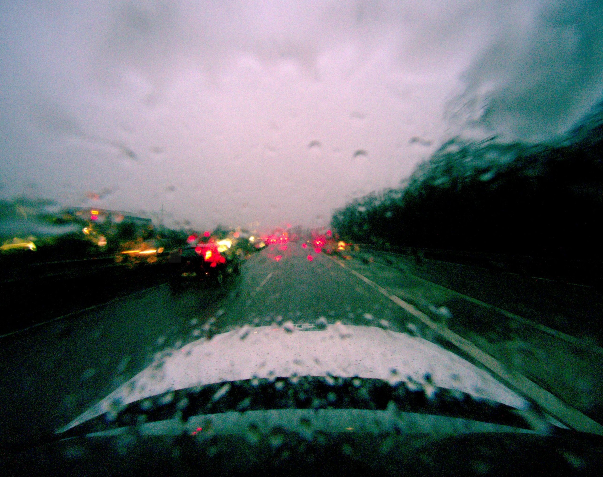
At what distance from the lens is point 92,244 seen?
21.8 m

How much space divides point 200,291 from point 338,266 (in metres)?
15.8

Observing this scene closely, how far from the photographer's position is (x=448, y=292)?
6.20 meters

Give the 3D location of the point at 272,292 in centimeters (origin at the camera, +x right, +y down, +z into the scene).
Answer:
(-82, 151, 649)

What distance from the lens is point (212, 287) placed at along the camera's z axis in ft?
23.7

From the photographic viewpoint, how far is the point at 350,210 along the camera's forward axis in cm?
2082

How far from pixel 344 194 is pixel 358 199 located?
1.35 meters

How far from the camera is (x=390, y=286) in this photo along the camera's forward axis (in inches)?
263

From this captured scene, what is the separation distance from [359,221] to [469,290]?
48.2 ft

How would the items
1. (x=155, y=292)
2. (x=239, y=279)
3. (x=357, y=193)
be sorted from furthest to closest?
(x=357, y=193) > (x=239, y=279) > (x=155, y=292)

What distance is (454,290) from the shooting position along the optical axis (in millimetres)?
6236

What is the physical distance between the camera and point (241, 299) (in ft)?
19.9

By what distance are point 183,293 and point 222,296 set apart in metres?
1.01

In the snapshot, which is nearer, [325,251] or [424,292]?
[424,292]

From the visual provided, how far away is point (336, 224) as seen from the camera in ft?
69.3

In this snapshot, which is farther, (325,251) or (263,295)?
(325,251)

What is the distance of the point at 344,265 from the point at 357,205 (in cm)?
552

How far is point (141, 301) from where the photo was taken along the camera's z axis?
5.95m

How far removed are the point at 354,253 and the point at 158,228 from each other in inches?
1118

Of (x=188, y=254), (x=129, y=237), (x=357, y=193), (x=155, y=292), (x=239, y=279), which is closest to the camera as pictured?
(x=155, y=292)

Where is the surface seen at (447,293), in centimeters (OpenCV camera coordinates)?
(396, 147, 615)

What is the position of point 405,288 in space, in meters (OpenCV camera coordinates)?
(2.99, 1.42, 6.54)
